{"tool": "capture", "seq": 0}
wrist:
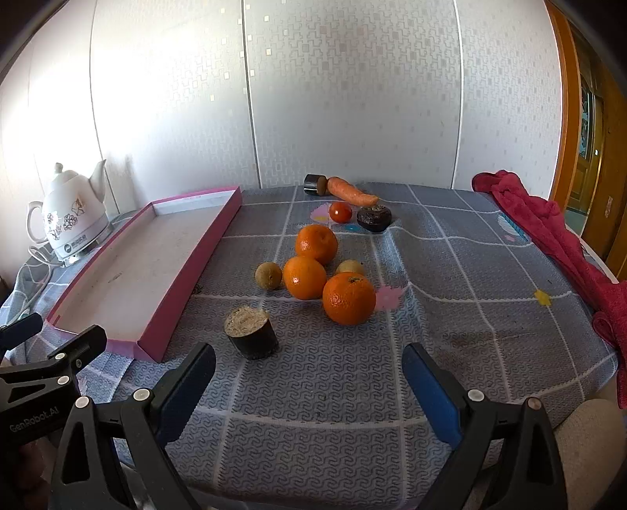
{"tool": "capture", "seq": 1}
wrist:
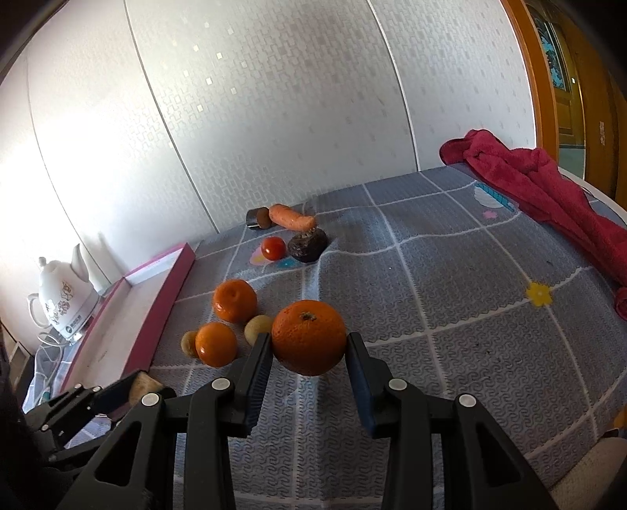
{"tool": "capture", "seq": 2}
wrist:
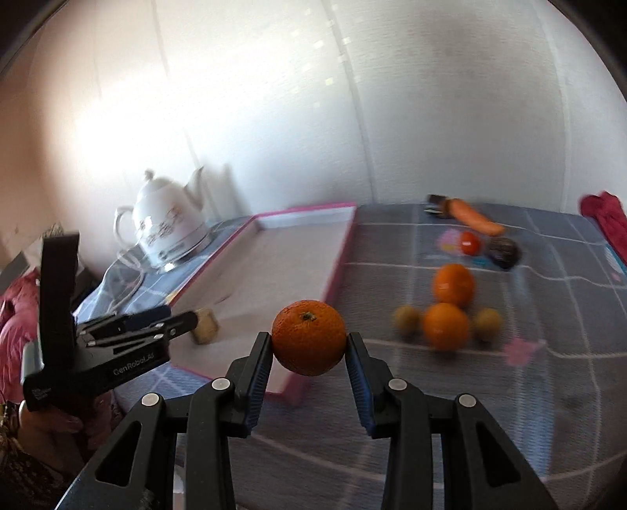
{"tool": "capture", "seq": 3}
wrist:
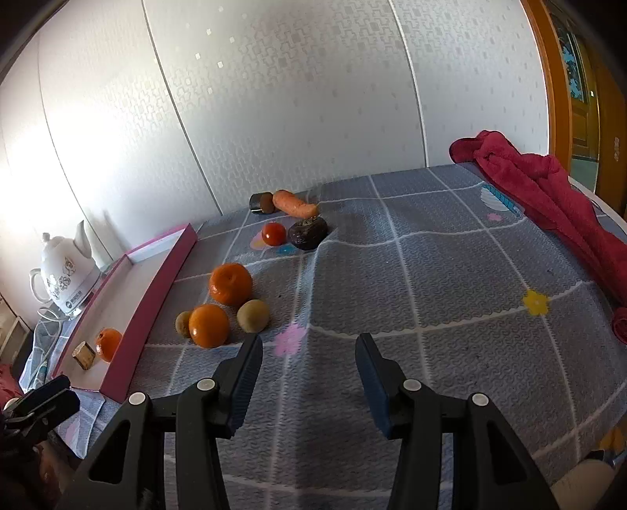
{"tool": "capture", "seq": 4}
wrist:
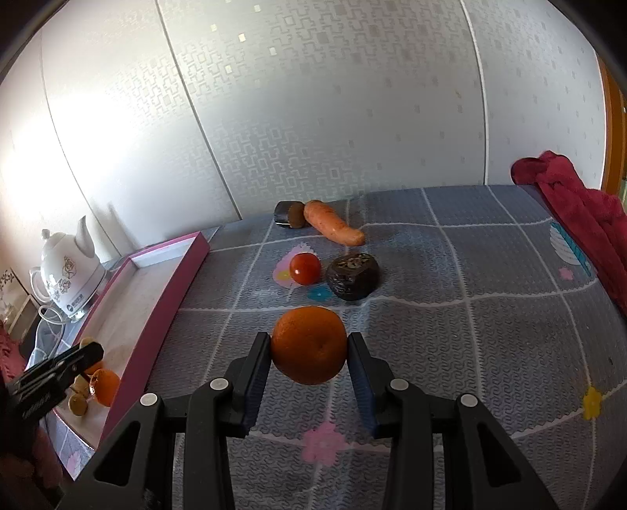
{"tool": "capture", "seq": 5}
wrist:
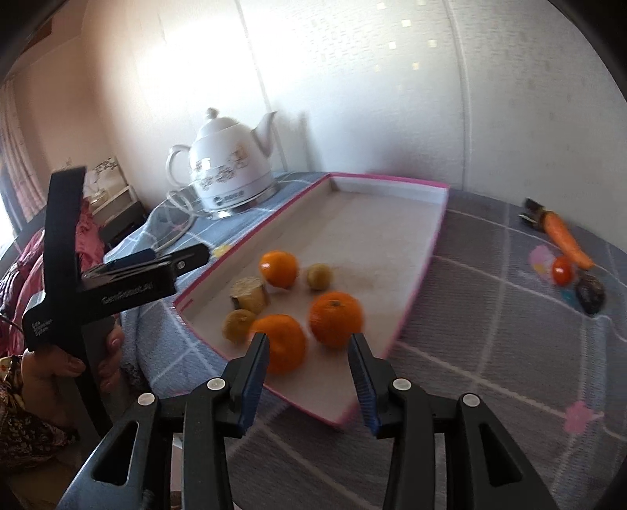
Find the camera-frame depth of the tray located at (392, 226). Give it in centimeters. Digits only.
26.3
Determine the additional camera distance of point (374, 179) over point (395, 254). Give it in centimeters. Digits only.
9.1
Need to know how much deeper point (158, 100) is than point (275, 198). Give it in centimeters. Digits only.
24.1
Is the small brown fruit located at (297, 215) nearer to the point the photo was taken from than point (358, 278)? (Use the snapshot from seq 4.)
no
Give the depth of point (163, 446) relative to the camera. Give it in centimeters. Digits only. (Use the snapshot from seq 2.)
4.7
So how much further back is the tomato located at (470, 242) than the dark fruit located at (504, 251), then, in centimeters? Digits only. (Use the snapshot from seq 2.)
2.9
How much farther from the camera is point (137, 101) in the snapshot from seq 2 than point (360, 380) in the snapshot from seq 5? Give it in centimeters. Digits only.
32.7
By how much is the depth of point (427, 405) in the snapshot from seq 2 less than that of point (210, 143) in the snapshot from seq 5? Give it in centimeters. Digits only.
27.1
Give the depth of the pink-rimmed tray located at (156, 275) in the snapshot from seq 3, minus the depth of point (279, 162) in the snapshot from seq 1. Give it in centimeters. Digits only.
-11.2
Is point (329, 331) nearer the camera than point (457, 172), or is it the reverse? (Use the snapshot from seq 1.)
point (329, 331)
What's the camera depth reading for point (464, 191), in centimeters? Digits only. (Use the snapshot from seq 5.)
29.7
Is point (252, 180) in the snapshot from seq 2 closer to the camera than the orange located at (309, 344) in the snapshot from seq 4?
no
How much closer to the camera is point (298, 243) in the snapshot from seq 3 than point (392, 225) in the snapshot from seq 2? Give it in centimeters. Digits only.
8.1
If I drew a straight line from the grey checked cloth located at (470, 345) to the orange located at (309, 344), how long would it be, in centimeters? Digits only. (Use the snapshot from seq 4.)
11.3
